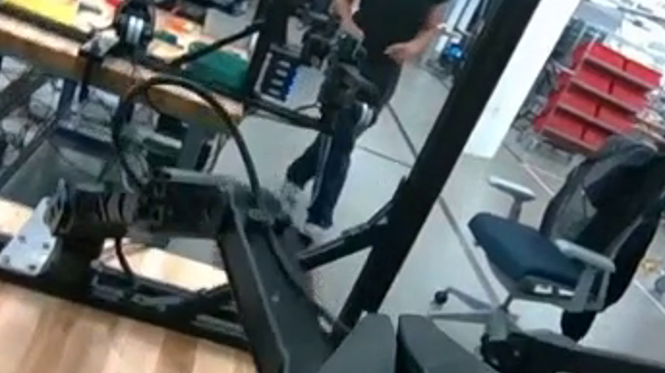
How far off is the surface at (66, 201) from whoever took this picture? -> about 0.74 m
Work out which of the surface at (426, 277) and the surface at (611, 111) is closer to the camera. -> the surface at (426, 277)
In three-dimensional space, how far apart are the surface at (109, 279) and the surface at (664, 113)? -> about 5.53 m
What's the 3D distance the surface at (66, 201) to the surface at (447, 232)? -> about 3.38 m
